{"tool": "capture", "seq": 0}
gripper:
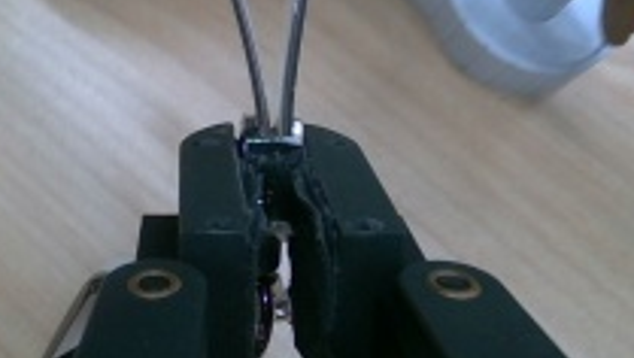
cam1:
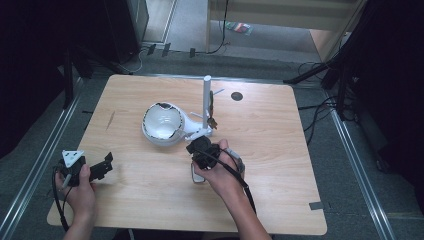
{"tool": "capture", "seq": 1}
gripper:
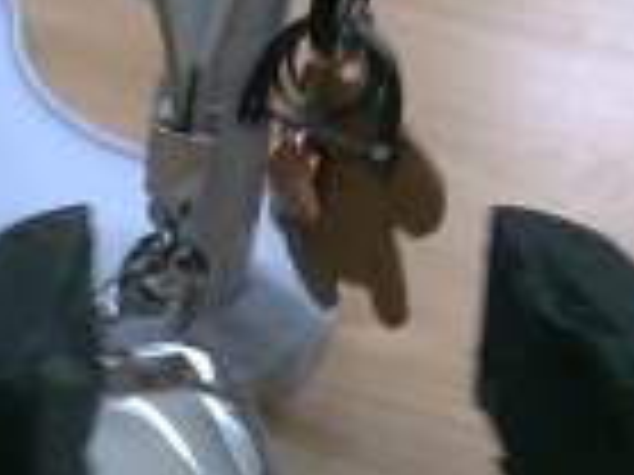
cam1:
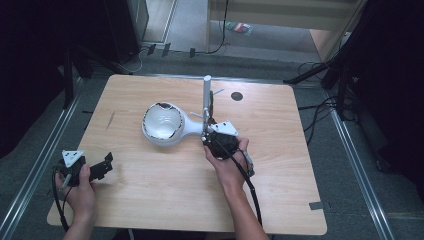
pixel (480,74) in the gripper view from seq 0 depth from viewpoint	21.3cm
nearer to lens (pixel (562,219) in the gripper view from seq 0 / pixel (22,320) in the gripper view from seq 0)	pixel (22,320) in the gripper view from seq 0
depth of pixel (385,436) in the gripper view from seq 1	20.3cm
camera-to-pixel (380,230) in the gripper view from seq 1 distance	16.6cm
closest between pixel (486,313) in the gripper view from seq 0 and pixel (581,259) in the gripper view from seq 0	pixel (486,313) in the gripper view from seq 0
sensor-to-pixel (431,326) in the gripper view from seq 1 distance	22.2cm
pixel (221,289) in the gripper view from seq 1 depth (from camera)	19.5cm
